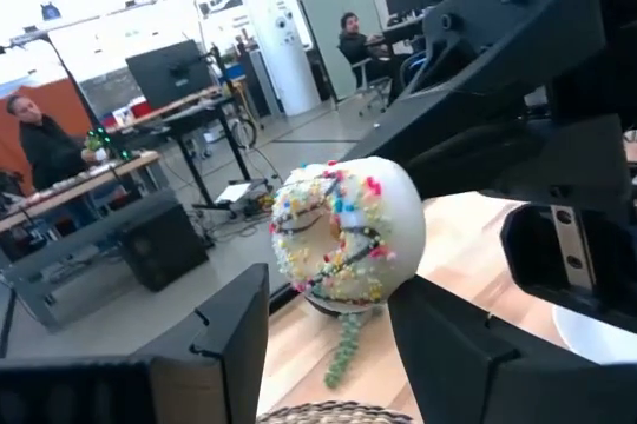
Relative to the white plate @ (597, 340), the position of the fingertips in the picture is higher.
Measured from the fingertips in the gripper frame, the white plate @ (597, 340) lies 11 inches to the right, 7 inches down and 8 inches forward.
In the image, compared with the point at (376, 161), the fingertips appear lower.
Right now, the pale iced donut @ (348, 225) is 1 inch from the gripper tips.
